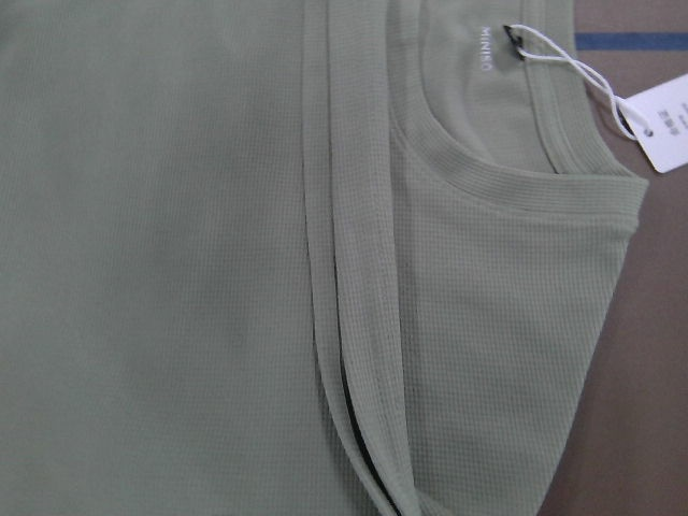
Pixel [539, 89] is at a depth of 25 centimetres.
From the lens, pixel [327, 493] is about 22 centimetres away.
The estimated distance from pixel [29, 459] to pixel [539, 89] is 30 centimetres.
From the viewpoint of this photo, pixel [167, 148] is 27 centimetres away.
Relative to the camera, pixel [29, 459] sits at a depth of 24 centimetres.
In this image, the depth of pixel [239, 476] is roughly 22 centimetres.
